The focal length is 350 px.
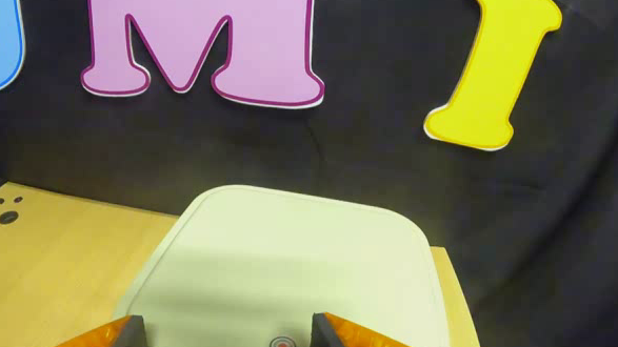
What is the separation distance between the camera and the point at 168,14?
1.124ft

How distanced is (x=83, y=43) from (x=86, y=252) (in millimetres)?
409

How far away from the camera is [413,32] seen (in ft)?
1.199

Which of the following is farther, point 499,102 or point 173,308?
point 499,102

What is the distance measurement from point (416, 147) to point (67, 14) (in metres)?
0.538

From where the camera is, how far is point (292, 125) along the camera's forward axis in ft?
1.507

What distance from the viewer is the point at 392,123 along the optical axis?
0.453 metres

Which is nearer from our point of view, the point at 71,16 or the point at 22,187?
the point at 71,16

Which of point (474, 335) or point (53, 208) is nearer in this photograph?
point (474, 335)

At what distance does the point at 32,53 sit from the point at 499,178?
2.547 ft

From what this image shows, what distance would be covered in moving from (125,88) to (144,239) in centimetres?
32.0

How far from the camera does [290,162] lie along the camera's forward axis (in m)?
0.507

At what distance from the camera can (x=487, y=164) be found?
1.596 ft

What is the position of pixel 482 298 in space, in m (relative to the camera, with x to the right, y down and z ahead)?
(0.443, 0.327, 0.686)

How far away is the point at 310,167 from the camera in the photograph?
1.683 ft

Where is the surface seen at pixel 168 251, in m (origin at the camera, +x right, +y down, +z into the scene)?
(-0.092, 0.061, 0.206)

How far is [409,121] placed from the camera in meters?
0.449

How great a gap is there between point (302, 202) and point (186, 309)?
147mm

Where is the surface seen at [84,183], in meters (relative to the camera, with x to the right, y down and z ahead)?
(-0.446, 0.022, 0.567)

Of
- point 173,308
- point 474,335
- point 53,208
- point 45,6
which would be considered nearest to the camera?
point 173,308

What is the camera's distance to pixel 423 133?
0.459m

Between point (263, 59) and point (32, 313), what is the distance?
0.541 meters

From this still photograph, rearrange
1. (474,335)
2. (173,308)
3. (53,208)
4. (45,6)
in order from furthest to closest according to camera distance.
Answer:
1. (53,208)
2. (474,335)
3. (45,6)
4. (173,308)
